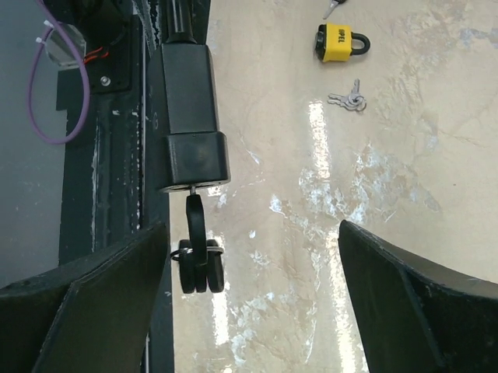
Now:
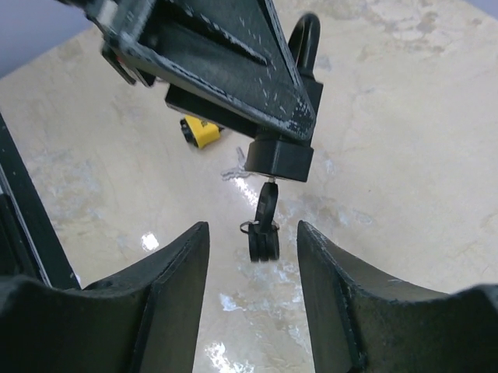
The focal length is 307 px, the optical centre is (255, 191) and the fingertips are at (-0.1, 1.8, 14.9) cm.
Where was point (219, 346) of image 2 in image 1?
[252, 231]
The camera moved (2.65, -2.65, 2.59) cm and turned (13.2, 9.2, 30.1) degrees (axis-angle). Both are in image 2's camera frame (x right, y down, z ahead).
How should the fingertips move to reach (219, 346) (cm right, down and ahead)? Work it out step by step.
Match in image 1: (252, 231)
Lens distortion: small
With the camera's turn undone = (252, 231) rotated by (-13.2, -9.2, -30.1) degrees = (244, 313)
Parallax in y = 313 - 346 = -33 px
Pixels from centre = 313 - 191 = 122 px
Depth = (focal length × move down - pixels from centre × move ahead) / parallax = (307 × (-2.65) - 122 × 2.59) / (-33) = (-813.55 - 315.98) / (-33) = -1129.53 / (-33) = 34.2 cm
Right of the camera = (x - centre x) × depth / focal length = (219 - 255) × 34.2 / 307 = -4.0 cm
Down from the camera = (y - centre y) × depth / focal length = (346 - 191) × 34.2 / 307 = 17.3 cm
From the fingertips = (right, down, depth) - fingertips = (-4.0, 17.3, 34.2) - (-0.1, 1.8, 14.9) = (-3.9, 15.5, 19.3) cm
Would closing now pinch that exact spot? no
